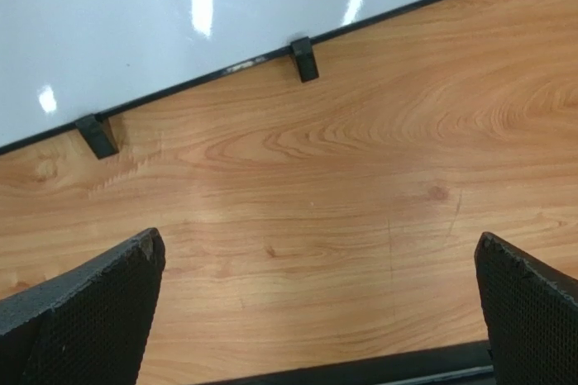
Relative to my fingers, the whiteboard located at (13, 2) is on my left.
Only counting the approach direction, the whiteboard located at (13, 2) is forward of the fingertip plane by 18 cm.
